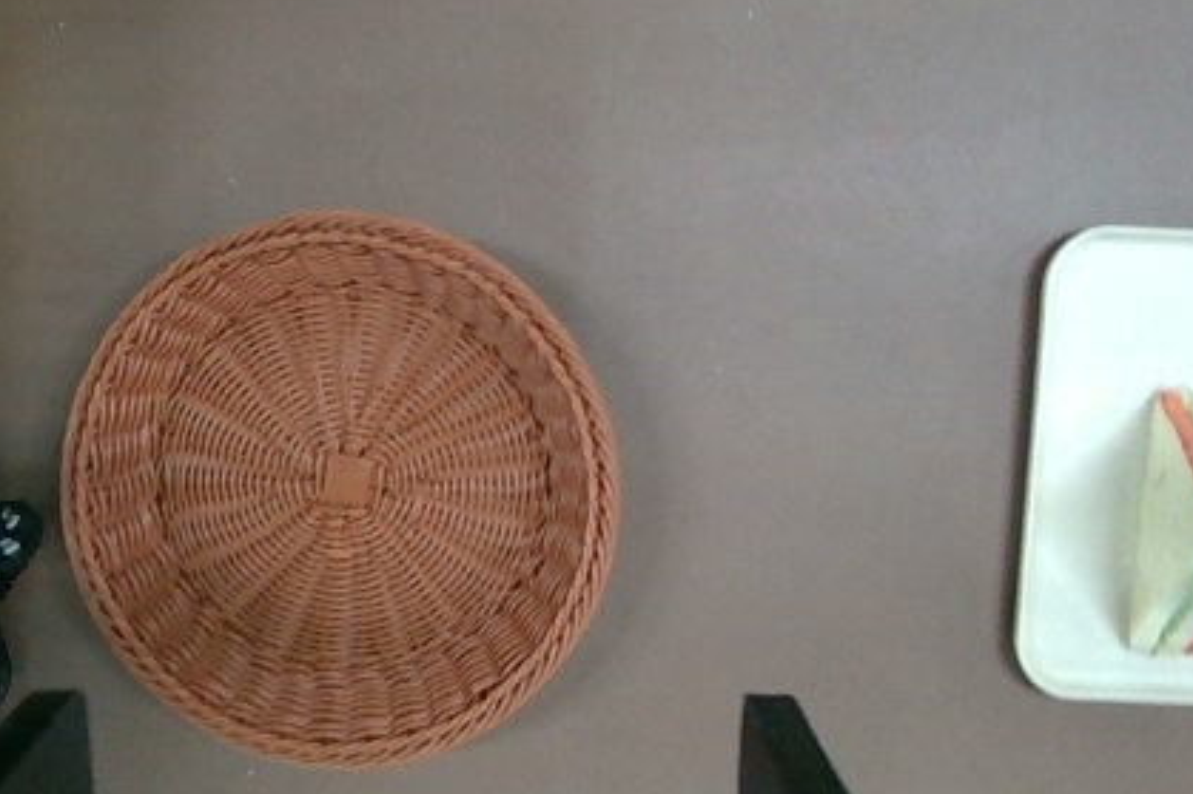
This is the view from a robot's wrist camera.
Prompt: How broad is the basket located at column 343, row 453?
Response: around 28.8 centimeters

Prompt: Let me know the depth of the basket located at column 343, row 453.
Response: around 61.0 centimeters

